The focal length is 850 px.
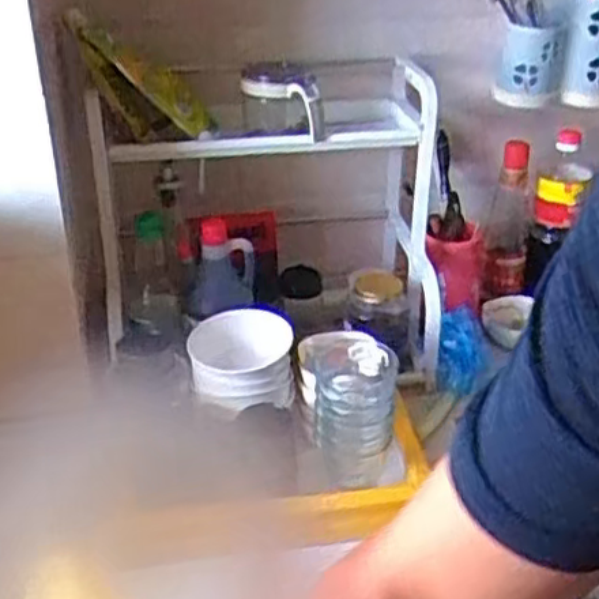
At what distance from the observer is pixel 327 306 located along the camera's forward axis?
1.21 metres

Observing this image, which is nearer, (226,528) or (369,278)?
(226,528)

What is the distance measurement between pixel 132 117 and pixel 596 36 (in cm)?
58.7

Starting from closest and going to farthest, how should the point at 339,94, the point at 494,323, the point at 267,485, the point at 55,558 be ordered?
the point at 55,558 → the point at 267,485 → the point at 339,94 → the point at 494,323

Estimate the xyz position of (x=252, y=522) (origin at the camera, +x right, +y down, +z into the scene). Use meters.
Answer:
(-0.046, 0.219, 0.840)

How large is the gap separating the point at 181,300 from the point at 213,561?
323mm

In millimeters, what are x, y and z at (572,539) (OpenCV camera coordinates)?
(104, 92, 322)

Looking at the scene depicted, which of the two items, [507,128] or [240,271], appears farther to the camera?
[507,128]

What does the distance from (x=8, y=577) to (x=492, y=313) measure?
2.390 feet

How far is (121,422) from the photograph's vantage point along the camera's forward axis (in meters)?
0.86

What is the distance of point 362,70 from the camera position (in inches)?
42.05

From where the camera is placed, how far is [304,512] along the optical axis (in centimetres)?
84.8

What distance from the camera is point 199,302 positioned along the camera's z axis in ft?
3.40

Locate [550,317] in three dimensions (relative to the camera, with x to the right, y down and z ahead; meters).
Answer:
(0.096, 0.007, 0.323)

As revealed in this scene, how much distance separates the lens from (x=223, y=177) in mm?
1140

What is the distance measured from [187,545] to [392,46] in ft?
2.17

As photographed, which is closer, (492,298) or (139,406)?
(139,406)

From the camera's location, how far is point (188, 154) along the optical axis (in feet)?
3.22

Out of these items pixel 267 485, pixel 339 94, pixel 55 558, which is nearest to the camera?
pixel 55 558

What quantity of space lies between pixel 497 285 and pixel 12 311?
0.67 m

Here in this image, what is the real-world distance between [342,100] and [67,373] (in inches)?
18.38

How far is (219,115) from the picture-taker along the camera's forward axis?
103.6cm

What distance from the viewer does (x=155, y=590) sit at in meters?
0.83
